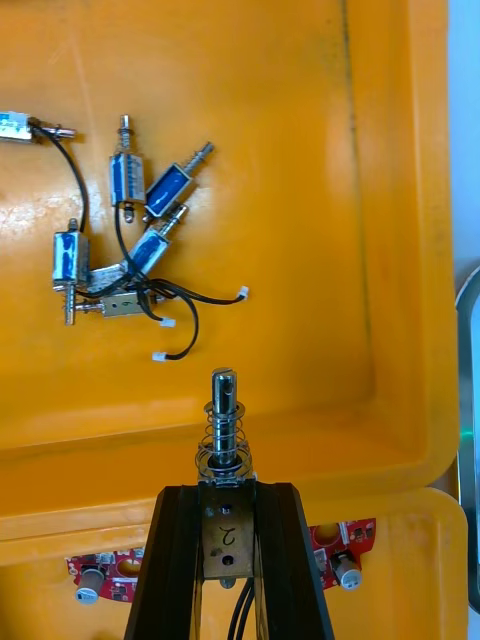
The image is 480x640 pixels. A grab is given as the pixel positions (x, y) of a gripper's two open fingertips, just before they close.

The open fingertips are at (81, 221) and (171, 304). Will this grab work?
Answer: No

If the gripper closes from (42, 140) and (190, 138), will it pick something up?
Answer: No

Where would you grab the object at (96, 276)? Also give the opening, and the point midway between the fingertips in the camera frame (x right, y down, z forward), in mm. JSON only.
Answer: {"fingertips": [[51, 237], [194, 233]], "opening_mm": 86, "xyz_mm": [-64, -45, 233]}

